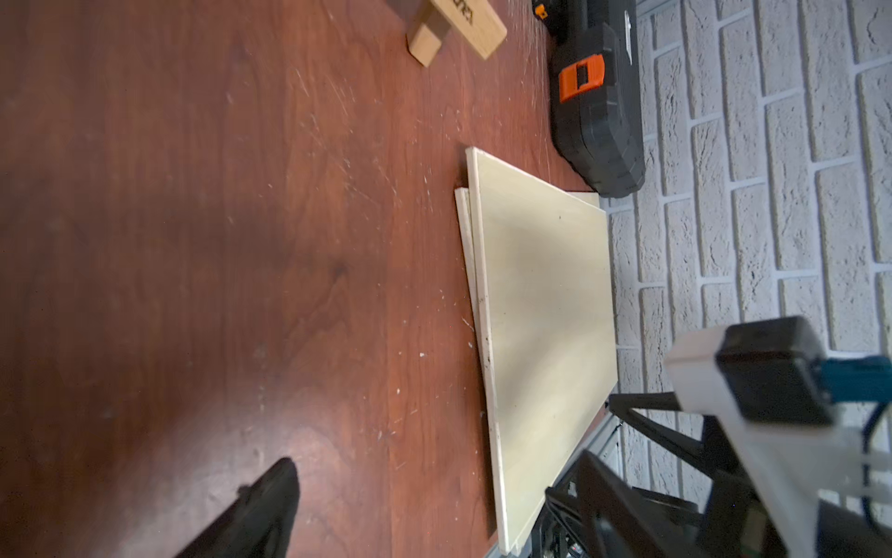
fingertip move to the small wooden easel at (425,37) - 0.9 centimeters left / 13.3 centimeters up / 19.1 centimeters forward
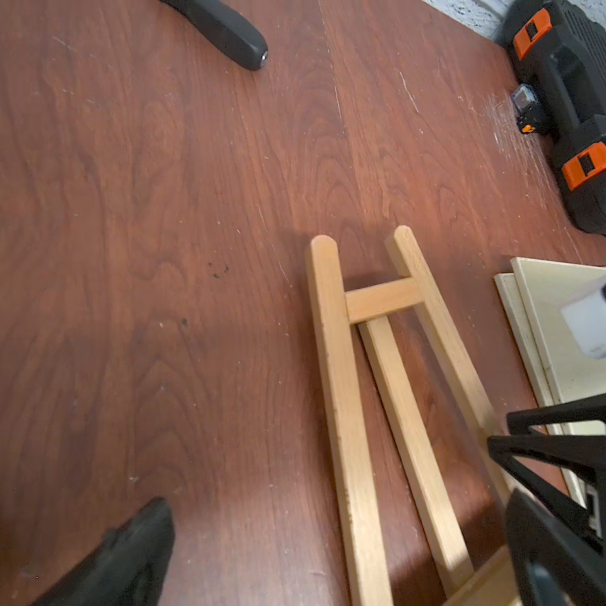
fingertip move to the black-handled screwdriver at (225,28) - 8.8 centimeters left / 15.3 centimeters up / 26.1 centimeters forward
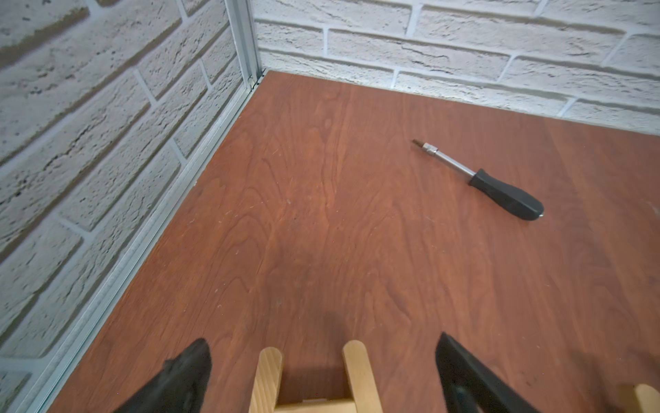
fingertip move to the small wooden easel at (264,377) - 4.5 centimeters left / 9.2 centimeters down / 4.0 centimeters forward
